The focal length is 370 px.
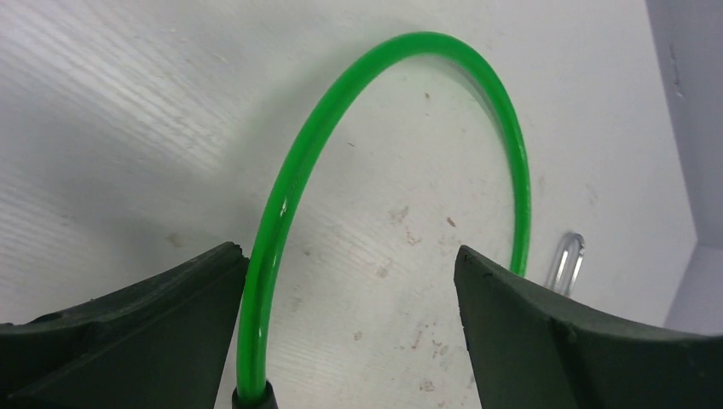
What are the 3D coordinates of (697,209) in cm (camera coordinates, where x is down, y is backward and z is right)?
(0.0, -68.9, 63.9)

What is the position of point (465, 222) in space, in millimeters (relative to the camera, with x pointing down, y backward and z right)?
(11, -297, 86)

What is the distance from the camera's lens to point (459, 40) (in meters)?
0.245

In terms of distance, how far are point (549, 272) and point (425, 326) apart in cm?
18.9

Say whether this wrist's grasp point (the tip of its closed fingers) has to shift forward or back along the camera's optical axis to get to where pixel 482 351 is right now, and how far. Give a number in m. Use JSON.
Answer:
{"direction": "back", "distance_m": 0.035}

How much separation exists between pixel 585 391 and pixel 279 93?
17.4 cm

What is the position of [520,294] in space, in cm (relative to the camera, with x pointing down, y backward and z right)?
(2.1, -9.2, 4.0)

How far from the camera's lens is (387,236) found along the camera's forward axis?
9.83 inches

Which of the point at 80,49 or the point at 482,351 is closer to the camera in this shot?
the point at 482,351

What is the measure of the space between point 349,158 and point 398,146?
39 mm

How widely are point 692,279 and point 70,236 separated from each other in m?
1.047

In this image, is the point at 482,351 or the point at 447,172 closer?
the point at 482,351

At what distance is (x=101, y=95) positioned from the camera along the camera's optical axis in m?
0.146

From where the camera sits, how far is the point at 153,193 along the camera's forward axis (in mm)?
163

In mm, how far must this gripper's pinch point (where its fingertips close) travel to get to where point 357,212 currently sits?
83

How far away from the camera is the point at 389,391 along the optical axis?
280mm

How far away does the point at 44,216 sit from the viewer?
0.469 feet

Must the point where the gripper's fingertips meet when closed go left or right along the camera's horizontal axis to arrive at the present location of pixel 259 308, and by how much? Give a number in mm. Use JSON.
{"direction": "left", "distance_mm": 39}

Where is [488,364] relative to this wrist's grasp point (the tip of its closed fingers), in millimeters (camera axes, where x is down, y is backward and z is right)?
(29, 41, 43)

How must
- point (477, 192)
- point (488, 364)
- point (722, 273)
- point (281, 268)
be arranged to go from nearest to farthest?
point (488, 364), point (281, 268), point (477, 192), point (722, 273)

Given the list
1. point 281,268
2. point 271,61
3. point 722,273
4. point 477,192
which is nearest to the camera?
point 271,61

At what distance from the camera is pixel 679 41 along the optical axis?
461 mm

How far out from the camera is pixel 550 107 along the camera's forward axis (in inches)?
13.29

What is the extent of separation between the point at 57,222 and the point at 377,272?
0.173 m

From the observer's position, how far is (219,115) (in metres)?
0.173

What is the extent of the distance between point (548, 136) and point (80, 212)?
35.9 cm

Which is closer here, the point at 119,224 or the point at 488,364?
the point at 488,364
